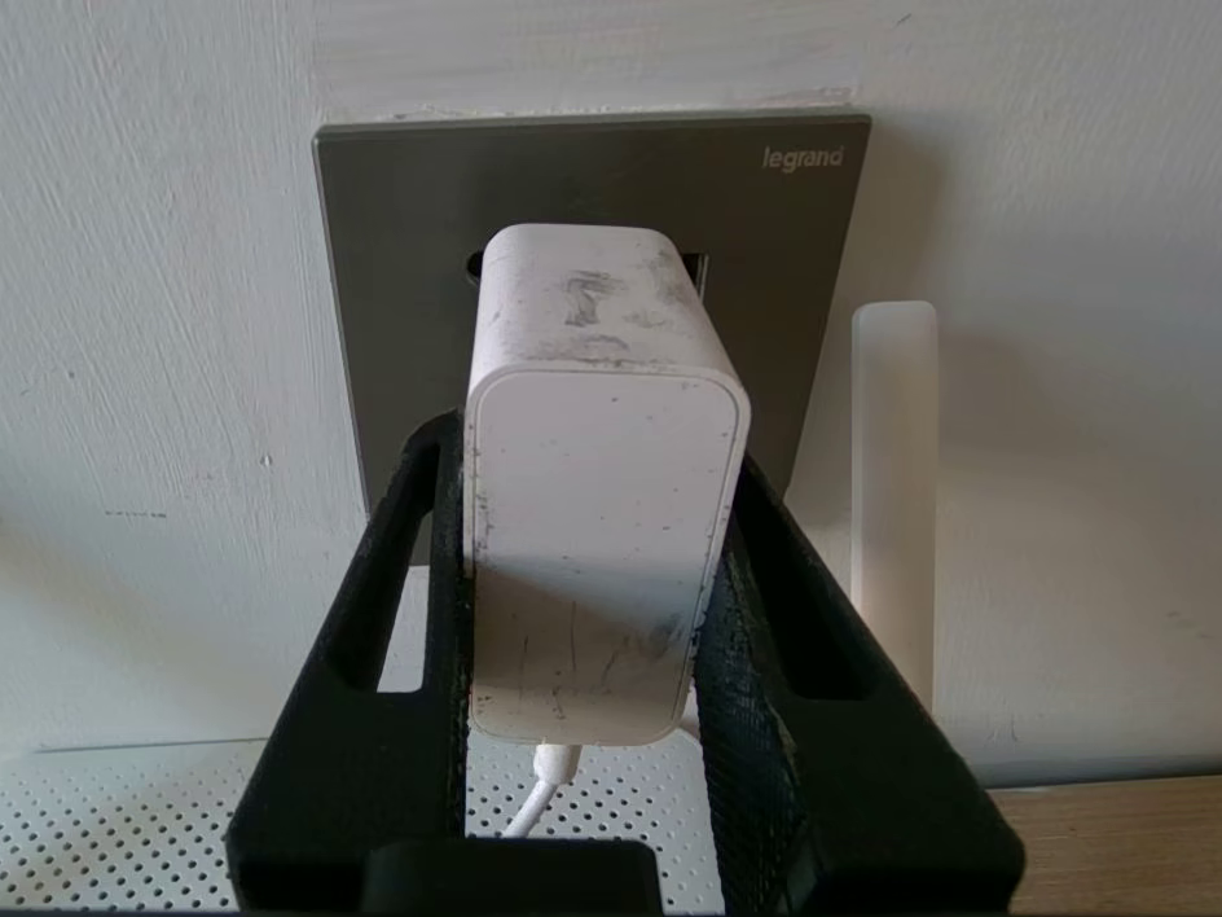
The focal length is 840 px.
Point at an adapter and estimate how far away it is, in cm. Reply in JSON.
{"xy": [603, 518], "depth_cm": 9.6}
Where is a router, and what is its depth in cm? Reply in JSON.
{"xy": [95, 828], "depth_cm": 21.4}
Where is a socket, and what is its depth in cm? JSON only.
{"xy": [392, 260], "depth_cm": 14.4}
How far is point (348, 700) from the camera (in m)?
0.078
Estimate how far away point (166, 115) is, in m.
0.138
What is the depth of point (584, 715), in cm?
11.2
